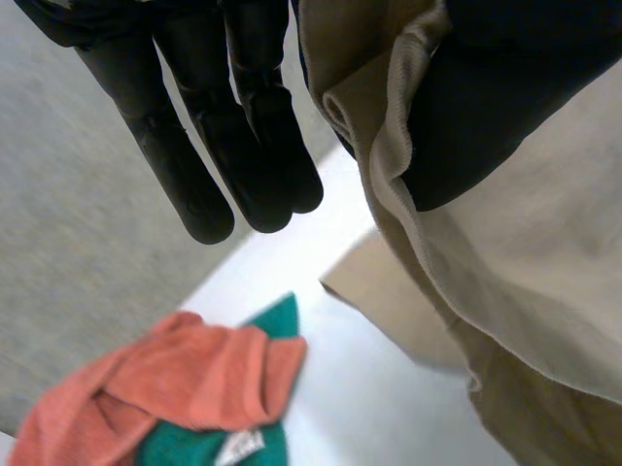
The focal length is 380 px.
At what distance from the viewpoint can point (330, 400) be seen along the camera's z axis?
0.345m

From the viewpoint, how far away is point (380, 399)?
0.320m

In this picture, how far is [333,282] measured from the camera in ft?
1.521

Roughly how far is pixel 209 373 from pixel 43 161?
17.00 inches

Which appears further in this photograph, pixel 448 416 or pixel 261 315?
pixel 261 315

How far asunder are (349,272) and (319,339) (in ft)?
0.300

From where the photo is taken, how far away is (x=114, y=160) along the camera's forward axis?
621mm

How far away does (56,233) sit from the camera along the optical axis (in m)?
0.601

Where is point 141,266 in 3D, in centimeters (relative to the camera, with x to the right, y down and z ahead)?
(-30.1, 5.3, 67.2)

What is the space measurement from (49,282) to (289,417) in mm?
485

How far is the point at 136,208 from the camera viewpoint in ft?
2.134

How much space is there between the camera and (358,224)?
0.527m

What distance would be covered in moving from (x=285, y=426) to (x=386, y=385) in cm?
10.3

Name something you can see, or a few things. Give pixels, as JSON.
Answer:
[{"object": "shorts", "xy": [526, 281]}]

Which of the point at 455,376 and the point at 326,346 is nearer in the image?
the point at 455,376

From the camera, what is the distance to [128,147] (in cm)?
62.7

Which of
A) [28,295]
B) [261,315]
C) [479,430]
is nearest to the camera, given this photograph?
[479,430]

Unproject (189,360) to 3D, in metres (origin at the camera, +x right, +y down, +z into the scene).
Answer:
(-0.137, 0.138, 0.422)
